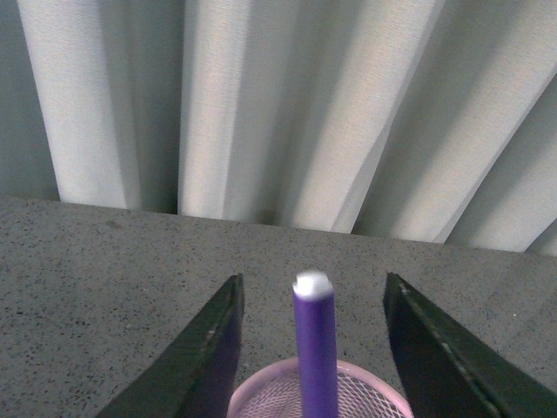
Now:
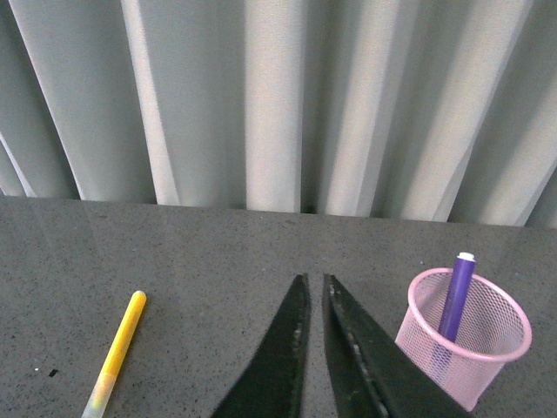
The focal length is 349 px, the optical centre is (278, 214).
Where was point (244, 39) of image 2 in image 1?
out of view
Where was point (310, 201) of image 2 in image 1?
[160, 194]
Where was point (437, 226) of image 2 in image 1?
[336, 240]
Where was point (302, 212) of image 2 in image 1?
[149, 210]
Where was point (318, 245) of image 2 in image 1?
[146, 265]
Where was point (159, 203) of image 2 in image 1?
out of view
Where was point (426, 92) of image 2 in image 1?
[328, 40]
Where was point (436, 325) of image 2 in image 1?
out of view
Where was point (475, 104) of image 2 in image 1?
[394, 59]
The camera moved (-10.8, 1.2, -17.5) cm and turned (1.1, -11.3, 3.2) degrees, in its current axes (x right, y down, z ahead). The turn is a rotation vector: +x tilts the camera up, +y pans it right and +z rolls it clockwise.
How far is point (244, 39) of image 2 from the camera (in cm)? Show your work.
Same point in image 1: out of view, so can't triangulate
Estimated depth ≈ 43.0 cm
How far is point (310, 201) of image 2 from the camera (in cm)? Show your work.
Same point in image 1: (160, 194)
Lens distortion: small
With the camera's turn undone = (160, 194) rotated by (-1.1, 11.3, -3.2) degrees = (232, 206)
Disparity in x = 232 − 310 = -78 px
Pixels from centre = 232 − 278 = -46 px
Depth = (focal length × move right − pixels from centre × move ahead) ÷ disparity = (349 × (-10.8) − (-46) × (-17.5)) ÷ (-78) = (-3769.2 − 805) ÷ (-78) = -4574.2 ÷ (-78) = 58.6 cm
